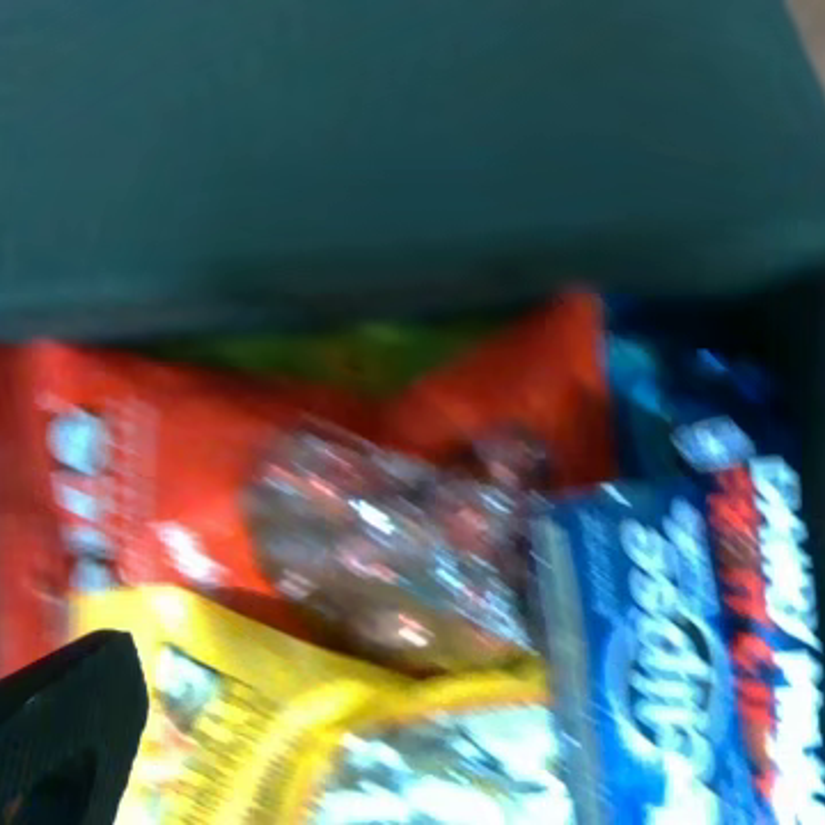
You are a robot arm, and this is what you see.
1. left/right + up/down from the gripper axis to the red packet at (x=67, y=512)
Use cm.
left by 9.2 cm / down by 2.2 cm
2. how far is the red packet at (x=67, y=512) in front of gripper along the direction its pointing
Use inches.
around 2.7 in
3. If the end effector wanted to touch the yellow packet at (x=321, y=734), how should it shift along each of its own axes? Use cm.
left by 3.4 cm / down by 6.3 cm / forward by 4.5 cm
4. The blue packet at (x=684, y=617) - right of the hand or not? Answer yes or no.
yes
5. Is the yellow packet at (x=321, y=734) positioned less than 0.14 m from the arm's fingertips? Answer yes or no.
yes
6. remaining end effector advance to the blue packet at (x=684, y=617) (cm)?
around 5.2 cm
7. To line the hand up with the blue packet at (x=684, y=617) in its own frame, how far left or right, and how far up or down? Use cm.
right by 4.5 cm / down by 3.6 cm
